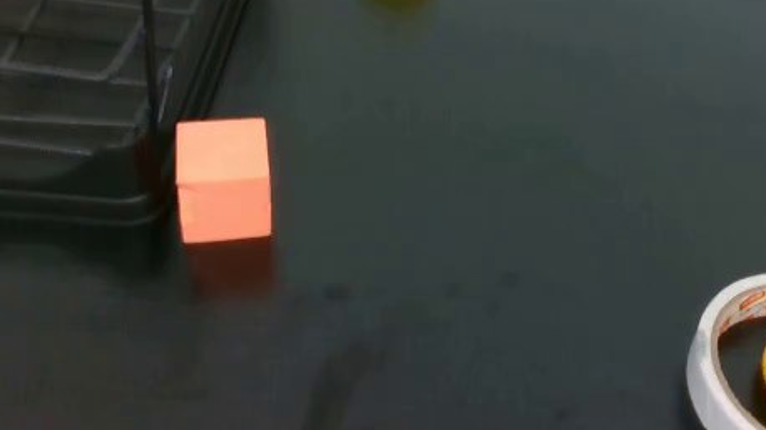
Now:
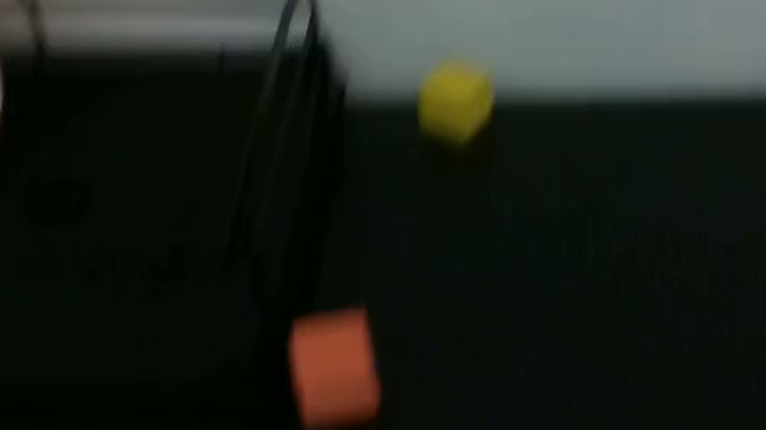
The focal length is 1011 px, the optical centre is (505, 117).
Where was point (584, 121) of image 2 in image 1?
out of view
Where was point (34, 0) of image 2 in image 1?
out of view
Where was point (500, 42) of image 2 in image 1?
out of view
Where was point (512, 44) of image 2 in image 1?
out of view
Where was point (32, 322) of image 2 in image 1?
out of view
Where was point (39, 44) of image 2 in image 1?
out of view
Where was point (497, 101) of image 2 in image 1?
out of view
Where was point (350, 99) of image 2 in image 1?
out of view
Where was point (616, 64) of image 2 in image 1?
out of view
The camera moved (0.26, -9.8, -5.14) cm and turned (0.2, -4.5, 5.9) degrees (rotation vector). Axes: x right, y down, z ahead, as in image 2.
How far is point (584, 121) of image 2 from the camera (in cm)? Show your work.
Same point in image 1: out of view, so can't triangulate
Depth ≈ 65.7 cm
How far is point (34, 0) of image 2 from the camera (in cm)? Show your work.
Same point in image 1: out of view, so can't triangulate
Depth ≈ 66.7 cm
